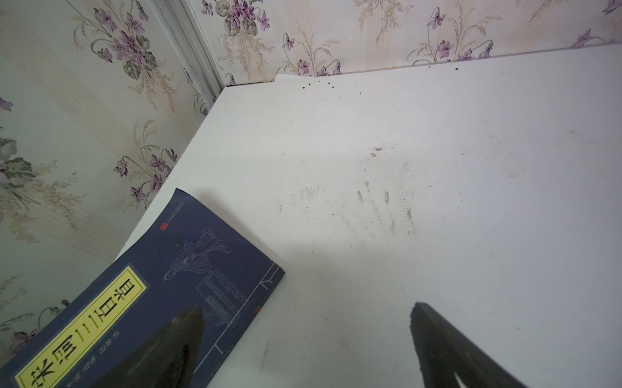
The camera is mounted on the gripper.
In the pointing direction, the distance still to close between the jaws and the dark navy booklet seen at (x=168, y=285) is 0.067 m.
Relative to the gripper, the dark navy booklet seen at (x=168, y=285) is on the left.
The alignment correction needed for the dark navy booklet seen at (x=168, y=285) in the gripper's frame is 0.117 m left and 0.060 m down.
